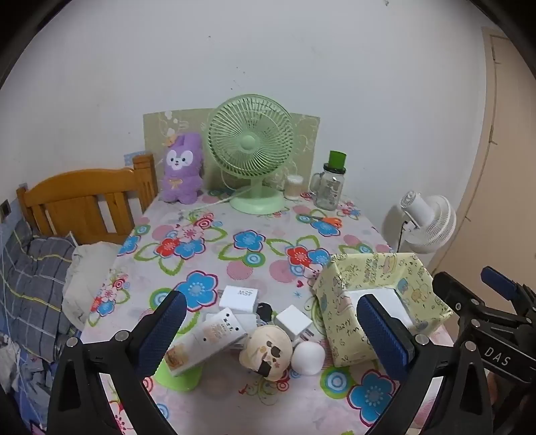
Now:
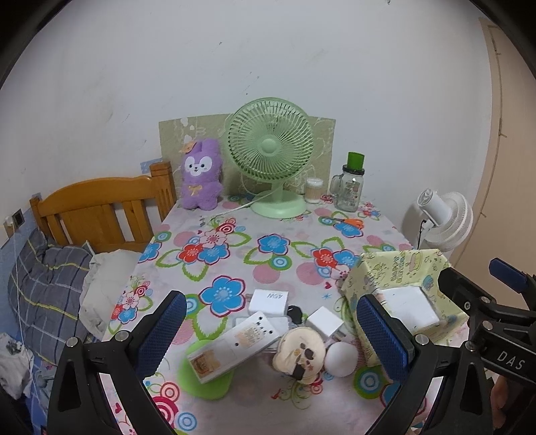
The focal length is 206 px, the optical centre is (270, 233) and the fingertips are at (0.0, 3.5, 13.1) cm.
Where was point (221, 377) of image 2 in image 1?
[190, 371]
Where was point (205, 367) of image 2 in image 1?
[175, 360]
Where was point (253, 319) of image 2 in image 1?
[221, 316]
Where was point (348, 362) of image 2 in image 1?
[315, 361]
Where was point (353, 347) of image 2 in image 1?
[321, 346]
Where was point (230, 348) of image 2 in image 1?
[198, 343]
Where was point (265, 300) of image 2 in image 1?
[235, 297]
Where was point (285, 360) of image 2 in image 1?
[251, 356]
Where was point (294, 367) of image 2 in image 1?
[260, 364]
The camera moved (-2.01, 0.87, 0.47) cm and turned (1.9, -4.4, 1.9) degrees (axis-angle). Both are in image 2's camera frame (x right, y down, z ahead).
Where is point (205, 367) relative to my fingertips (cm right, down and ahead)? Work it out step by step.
Same point in image 1: (175, 360)
Lens distortion: too large to triangulate
Depth ≈ 20.5 cm
Right of the camera ≈ -7.9 cm
Down from the camera ≈ 16.4 cm
Offset = (right, down, depth) − fingertips = (-7.9, 16.4, 20.5) − (0.0, 3.5, 13.1) = (-7.9, 12.9, 7.4) cm
Between the fingers? no
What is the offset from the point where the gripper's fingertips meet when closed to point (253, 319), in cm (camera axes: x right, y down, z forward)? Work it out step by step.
Same point in image 1: (221, 316)
Lens distortion: too large to triangulate
Depth ≈ 24.0 cm
Right of the camera ≈ -2.1 cm
Down from the camera ≈ 10.7 cm
Offset = (right, down, depth) − fingertips = (-2.1, 10.7, 24.0) − (0.0, 3.5, 13.1) = (-2.1, 7.2, 10.9) cm
Between the fingers? no
